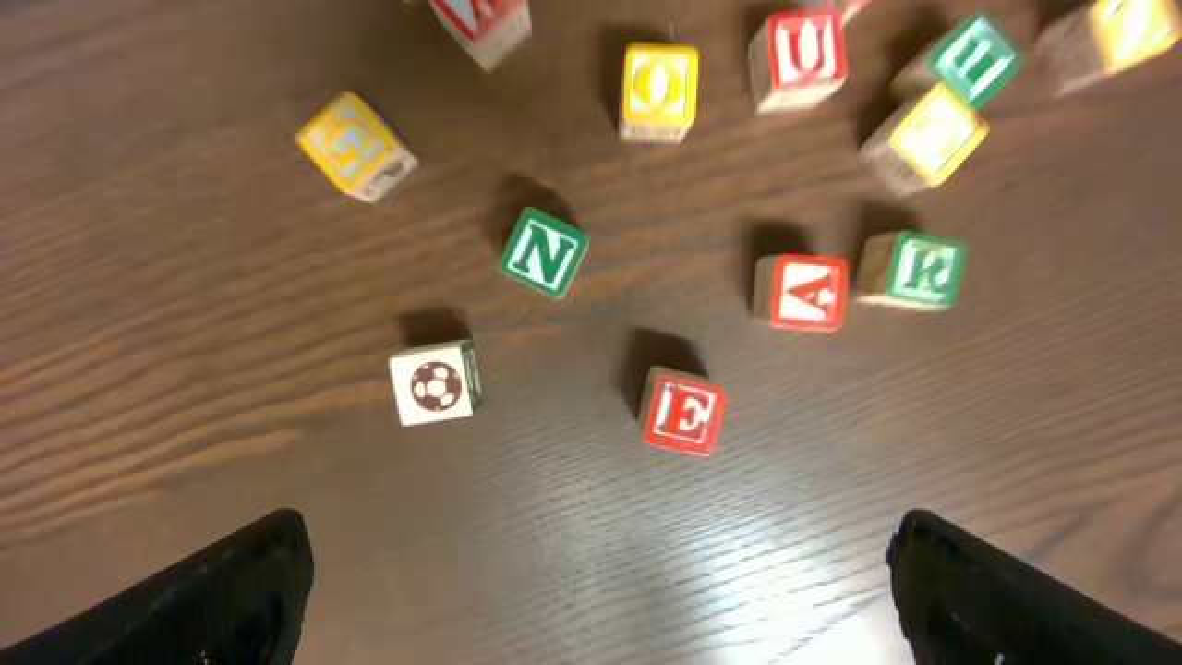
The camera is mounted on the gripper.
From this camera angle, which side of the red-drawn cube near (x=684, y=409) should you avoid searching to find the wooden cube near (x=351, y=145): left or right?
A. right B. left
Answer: A
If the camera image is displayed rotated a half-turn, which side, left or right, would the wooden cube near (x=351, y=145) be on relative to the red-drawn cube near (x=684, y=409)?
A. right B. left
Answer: A
